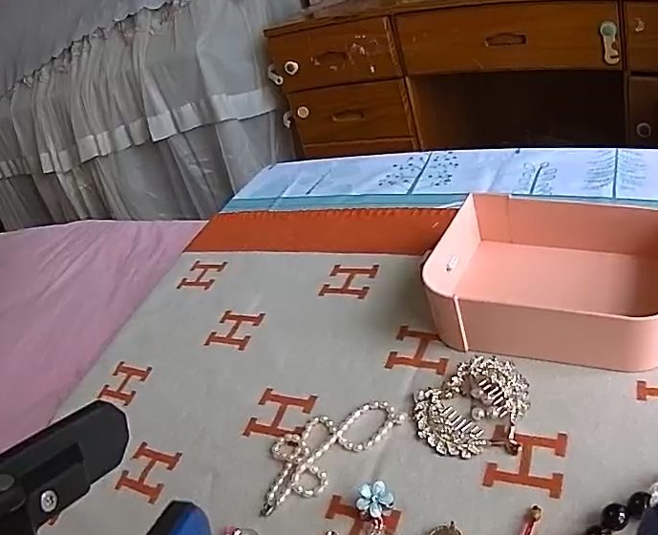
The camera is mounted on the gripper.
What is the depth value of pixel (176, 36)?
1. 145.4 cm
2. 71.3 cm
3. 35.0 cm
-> 1. 145.4 cm
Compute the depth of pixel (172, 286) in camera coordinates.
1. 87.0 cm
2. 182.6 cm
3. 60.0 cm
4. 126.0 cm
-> 3. 60.0 cm
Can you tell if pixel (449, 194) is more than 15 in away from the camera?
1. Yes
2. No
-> 1. Yes
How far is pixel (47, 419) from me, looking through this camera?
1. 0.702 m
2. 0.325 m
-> 1. 0.702 m
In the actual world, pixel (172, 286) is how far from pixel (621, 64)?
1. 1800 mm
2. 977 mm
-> 2. 977 mm
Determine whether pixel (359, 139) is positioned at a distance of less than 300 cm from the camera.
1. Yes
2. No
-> 1. Yes
